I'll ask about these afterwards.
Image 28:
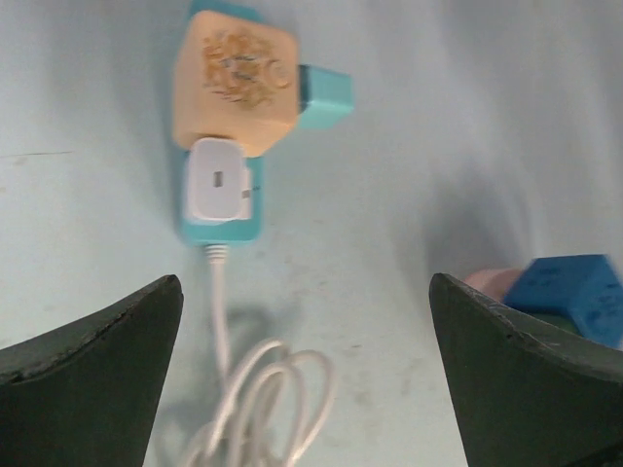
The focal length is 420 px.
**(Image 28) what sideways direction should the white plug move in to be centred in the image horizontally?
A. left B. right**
B

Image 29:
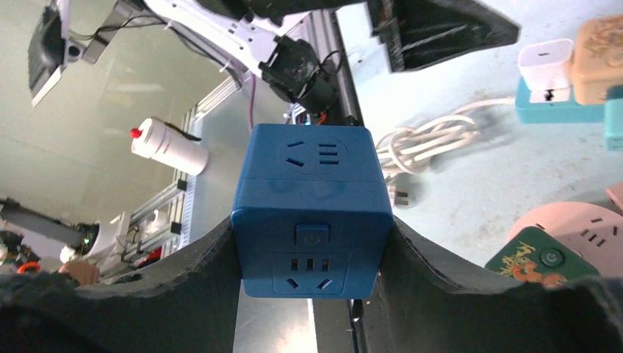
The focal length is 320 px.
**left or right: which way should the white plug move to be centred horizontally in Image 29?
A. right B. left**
B

